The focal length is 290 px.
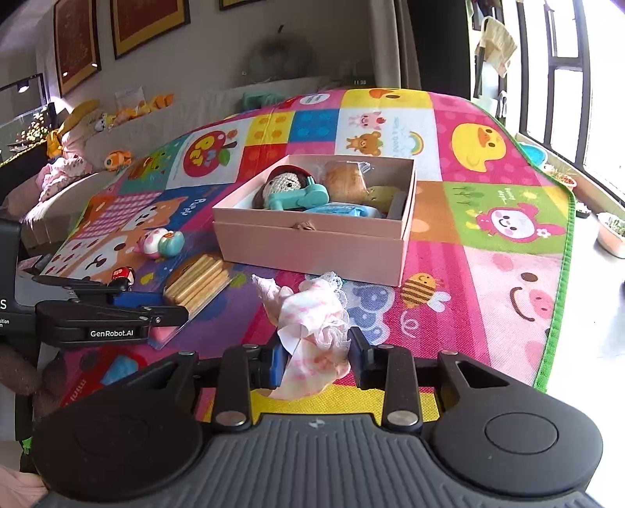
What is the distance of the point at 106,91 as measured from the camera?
1.408 meters

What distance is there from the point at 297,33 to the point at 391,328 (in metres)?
1.469

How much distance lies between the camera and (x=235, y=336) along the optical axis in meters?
0.235

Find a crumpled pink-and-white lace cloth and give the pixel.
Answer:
(312, 316)

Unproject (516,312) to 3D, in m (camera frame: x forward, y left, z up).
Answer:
(0.222, -0.184, -0.045)

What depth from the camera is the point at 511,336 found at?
0.659 ft

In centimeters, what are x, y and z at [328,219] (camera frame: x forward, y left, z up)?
(25.0, -0.9, 3.8)

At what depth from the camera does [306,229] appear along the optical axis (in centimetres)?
26.2

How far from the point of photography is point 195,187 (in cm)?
56.7

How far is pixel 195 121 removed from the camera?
1.254m

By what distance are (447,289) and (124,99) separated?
7.237 ft

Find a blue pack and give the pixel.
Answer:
(343, 211)

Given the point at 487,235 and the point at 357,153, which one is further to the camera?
the point at 357,153

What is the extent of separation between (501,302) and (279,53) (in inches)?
55.69

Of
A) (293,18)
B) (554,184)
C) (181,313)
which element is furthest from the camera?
(293,18)

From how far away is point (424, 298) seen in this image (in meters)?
0.250

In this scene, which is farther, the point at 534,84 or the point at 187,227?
the point at 534,84

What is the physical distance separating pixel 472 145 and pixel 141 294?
58.2 centimetres

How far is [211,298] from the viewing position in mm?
275

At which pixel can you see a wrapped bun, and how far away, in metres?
(347, 177), 0.353 metres
